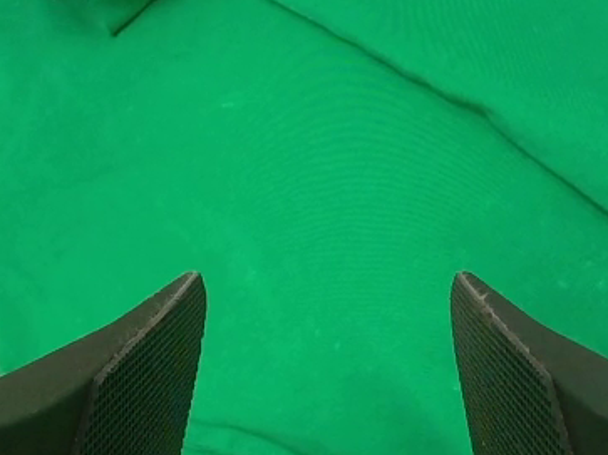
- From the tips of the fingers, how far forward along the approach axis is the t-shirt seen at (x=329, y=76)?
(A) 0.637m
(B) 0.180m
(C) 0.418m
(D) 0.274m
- (B) 0.180m
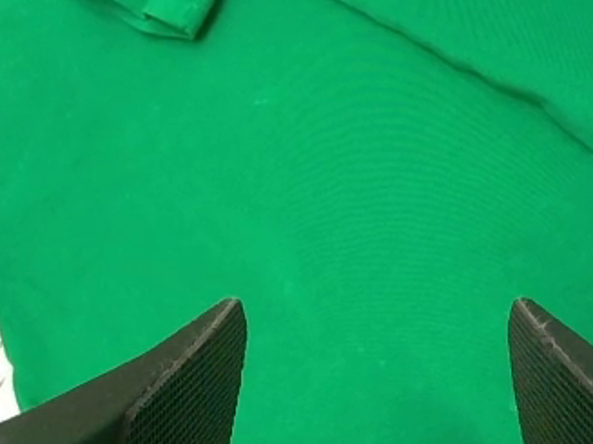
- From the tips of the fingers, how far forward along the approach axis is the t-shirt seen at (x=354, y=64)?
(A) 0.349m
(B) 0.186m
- (B) 0.186m
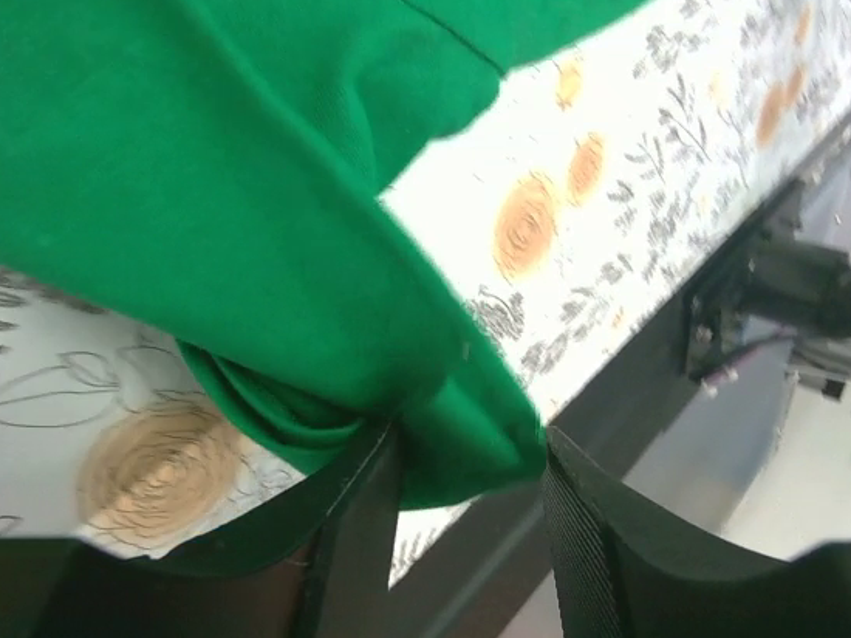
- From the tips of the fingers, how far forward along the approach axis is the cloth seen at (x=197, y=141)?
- 0.021m
